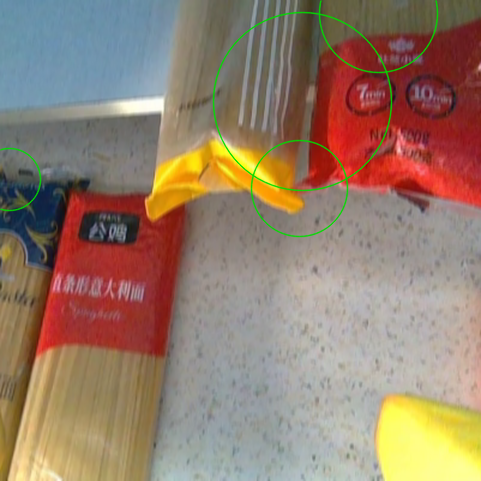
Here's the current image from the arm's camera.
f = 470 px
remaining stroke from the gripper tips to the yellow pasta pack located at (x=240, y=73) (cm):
16.8
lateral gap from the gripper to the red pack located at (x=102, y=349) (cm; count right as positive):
-4.8
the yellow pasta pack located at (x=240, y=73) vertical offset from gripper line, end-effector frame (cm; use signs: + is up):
4.7
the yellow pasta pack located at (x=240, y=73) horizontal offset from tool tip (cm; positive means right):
2.6
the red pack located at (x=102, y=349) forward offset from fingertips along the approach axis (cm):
15.1
